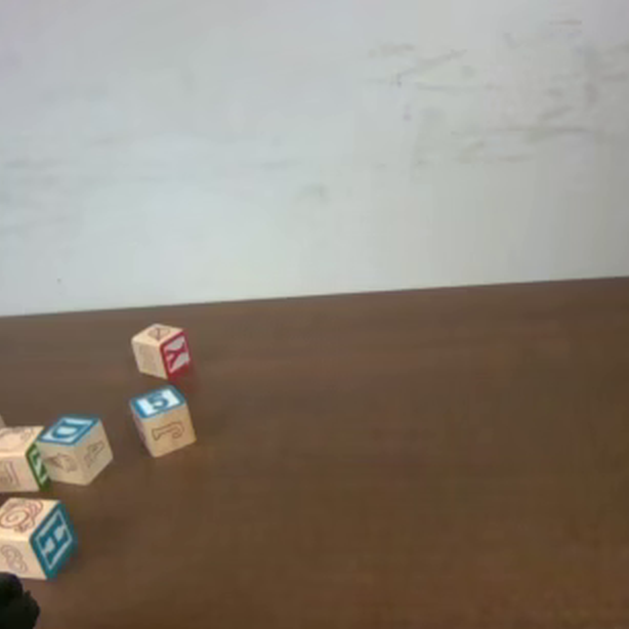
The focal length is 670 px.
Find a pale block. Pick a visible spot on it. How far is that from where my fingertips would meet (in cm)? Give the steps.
Where the fingertips would meet: pixel (345, 610), depth ≈ 9.5 cm
Pale block: pixel (162, 421), depth ≈ 42.5 cm
Ahead = object depth − fingertip depth = 42.5 − 9.5 = 33.0 cm
Right of the fingertips ≈ -11.7 cm
Down from the fingertips ≈ 0.0 cm
Straight-line distance = √(ahead² + right² + down²) = √(33.0² + (-11.7)² + 0.0²) = 35.0 cm
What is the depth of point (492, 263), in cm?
60.9
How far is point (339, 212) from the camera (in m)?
0.596
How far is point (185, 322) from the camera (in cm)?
61.9
